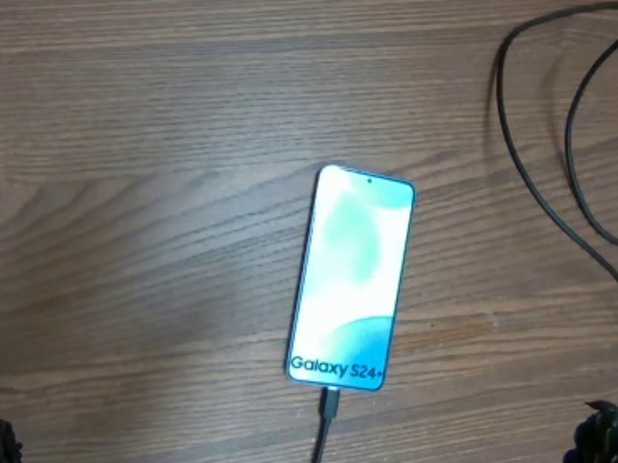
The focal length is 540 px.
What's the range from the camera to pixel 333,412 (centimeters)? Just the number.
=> 39.4
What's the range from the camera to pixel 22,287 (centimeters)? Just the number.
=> 34.8
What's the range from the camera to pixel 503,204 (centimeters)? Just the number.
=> 44.0
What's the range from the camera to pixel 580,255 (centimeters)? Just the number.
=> 45.7
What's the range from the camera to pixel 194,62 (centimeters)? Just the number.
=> 38.4
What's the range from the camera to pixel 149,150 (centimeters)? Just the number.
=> 37.3
